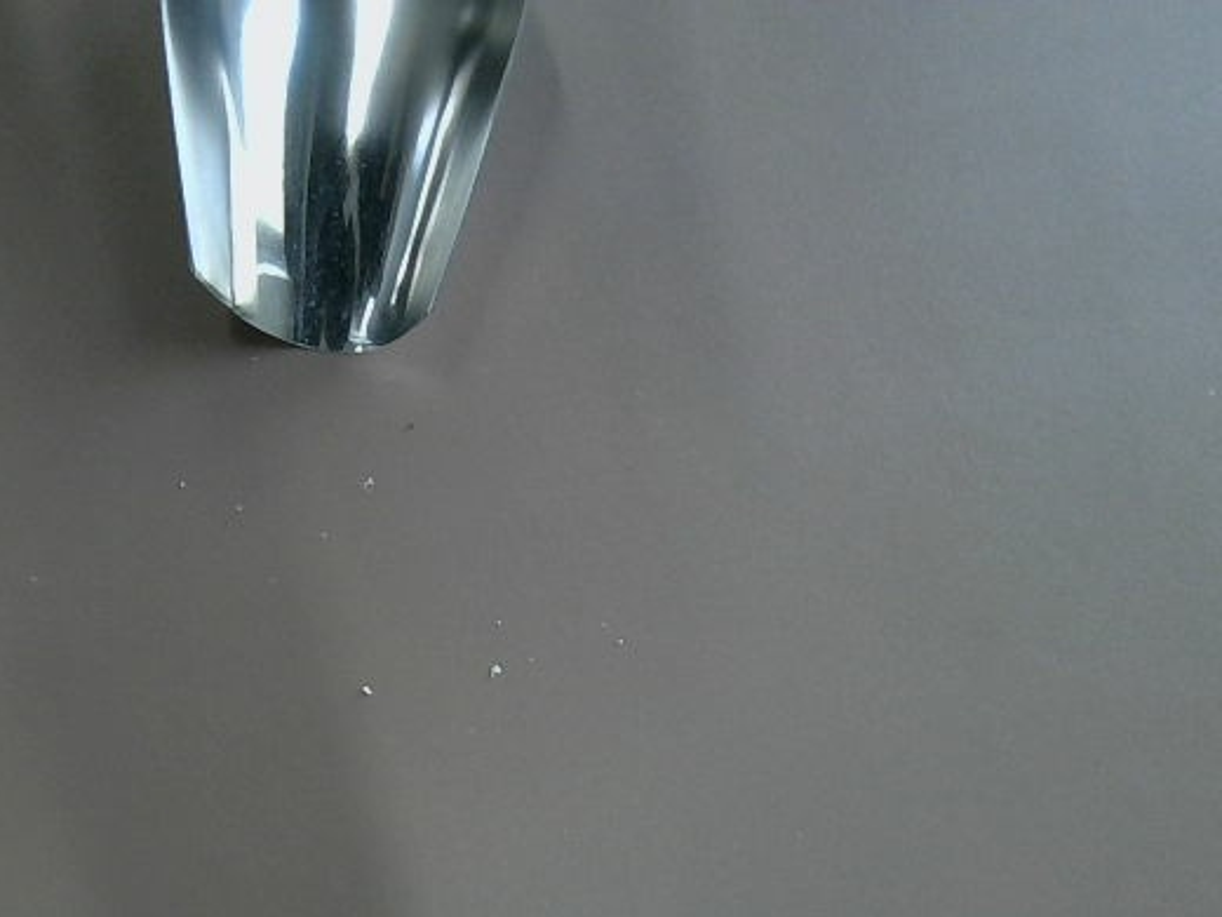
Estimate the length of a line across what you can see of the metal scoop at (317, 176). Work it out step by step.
Physical size ~ 8.1 cm
Endpoints: (179, 176), (478, 176)
Size in the image = 478 - 179 = 299 px
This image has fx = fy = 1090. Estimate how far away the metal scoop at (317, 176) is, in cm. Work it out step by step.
Depth = focal length * physical size / size in the image = 1090 * 8.1 / 299 = 29.5 cm
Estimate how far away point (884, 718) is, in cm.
32.2
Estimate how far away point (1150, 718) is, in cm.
31.9
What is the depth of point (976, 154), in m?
0.312
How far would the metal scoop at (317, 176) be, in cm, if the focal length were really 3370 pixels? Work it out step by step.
Depth = focal length * physical size / size in the image = 3370 * 8.1 / 299 = 91.3 cm
